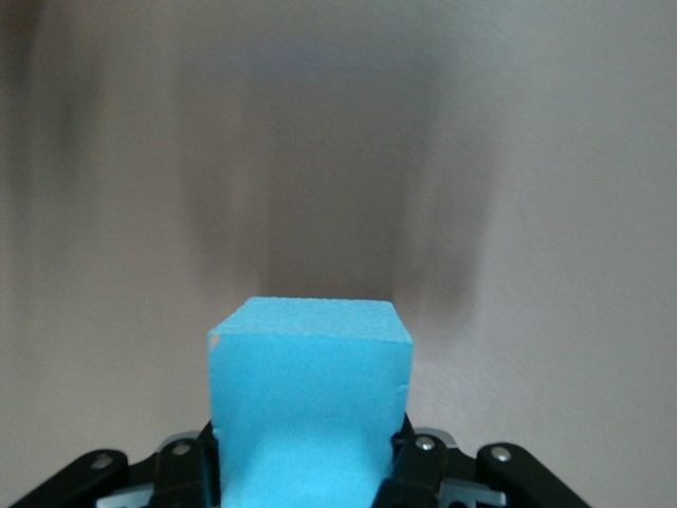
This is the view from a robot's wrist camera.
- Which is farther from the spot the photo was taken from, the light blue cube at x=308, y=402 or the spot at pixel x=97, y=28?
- That's the spot at pixel x=97, y=28.
